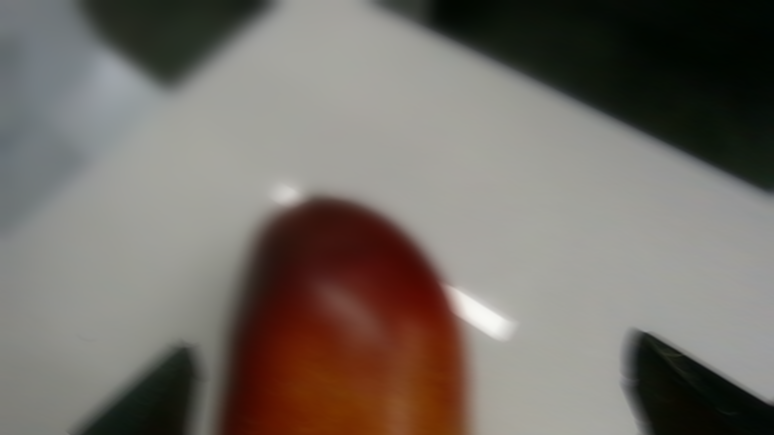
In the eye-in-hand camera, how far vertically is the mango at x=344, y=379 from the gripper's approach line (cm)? down by 1.2 cm
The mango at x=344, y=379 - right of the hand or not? no
